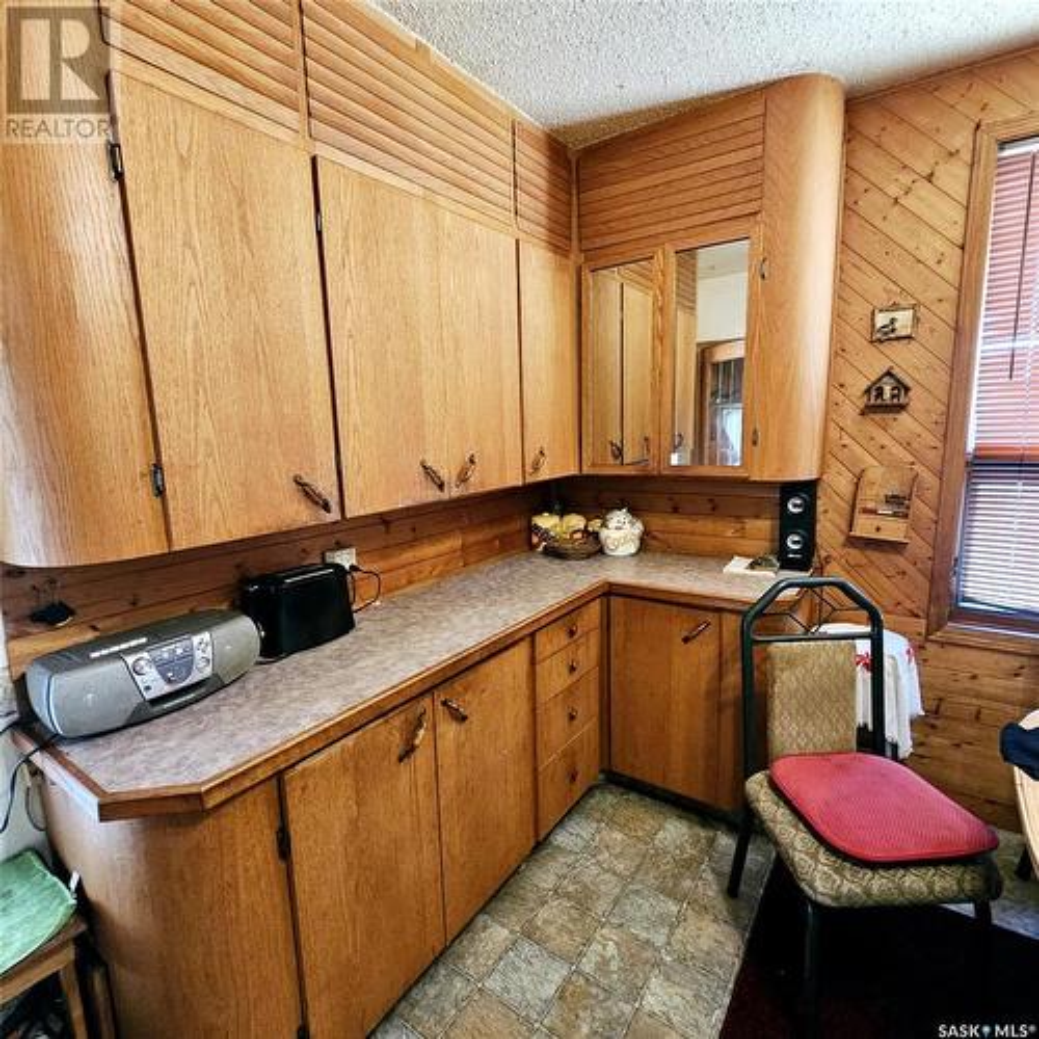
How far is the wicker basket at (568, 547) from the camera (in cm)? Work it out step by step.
Opposite edges: (542, 550), (600, 546)
Real size ~ 26.4 cm
Size in pixels = sqrt((600 - 542)**2 + (550 - 546)**2) = 58 px
Focal length ~ 540 px
Depth = focal length * real size / size in pixels = 540 * 26.4 / 58 = 245.8 cm
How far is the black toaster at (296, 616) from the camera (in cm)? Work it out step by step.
Opposite edges: (238, 606), (350, 583)
Real size ~ 31.0 cm
Size in pixels = sqrt((350 - 238)**2 + (606 - 583)**2) = 114 px
Depth = focal length * real size / size in pixels = 540 * 31.0 / 114 = 146.8 cm
